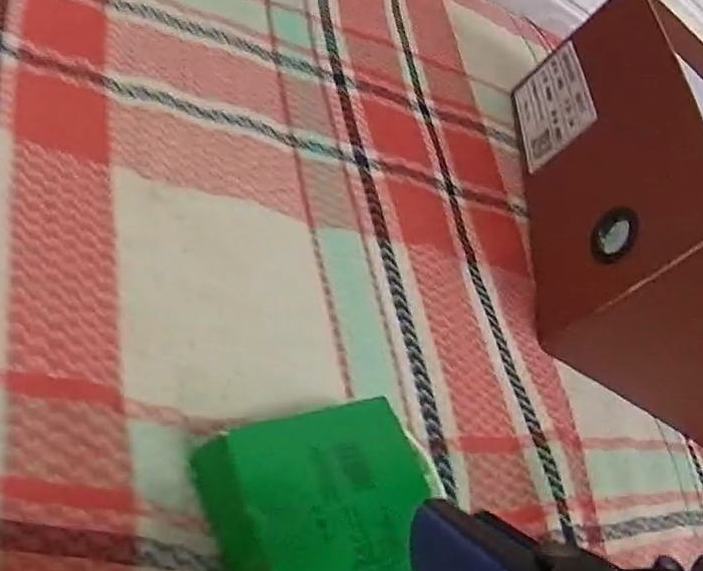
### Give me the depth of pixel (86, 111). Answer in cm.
22 cm.

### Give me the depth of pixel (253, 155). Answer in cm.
26 cm.

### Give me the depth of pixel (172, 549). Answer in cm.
16 cm.

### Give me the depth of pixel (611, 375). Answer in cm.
31 cm.

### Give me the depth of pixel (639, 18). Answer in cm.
32 cm.

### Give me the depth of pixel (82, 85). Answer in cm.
23 cm.

